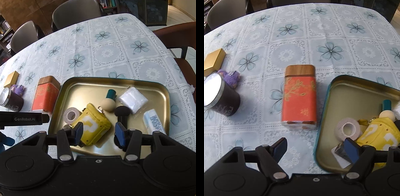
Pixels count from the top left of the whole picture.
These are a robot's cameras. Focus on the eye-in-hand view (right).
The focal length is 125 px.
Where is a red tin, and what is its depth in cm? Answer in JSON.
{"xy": [299, 96], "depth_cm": 21.3}
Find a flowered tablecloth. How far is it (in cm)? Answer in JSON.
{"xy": [330, 50], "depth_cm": 32.7}
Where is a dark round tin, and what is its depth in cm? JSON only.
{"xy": [219, 96], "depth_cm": 19.0}
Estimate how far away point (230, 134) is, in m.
0.25
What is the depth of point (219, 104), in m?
0.20
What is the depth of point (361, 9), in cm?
43.2
